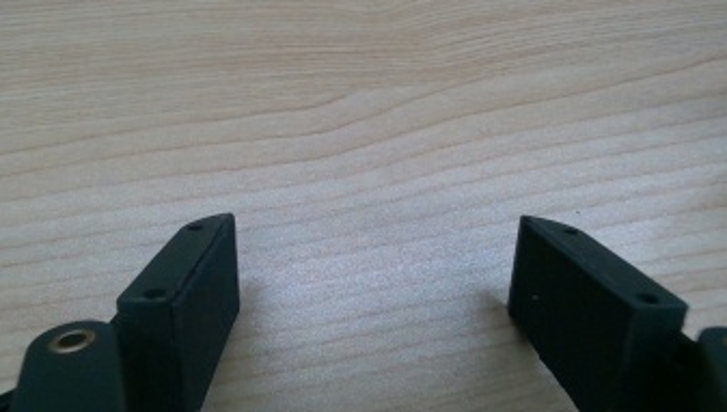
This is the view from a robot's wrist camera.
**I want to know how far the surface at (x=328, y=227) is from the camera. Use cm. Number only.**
12.3

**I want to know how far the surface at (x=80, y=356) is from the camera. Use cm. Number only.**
5.8

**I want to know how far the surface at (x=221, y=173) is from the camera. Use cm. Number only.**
12.8

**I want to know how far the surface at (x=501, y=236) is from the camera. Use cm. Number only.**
12.5

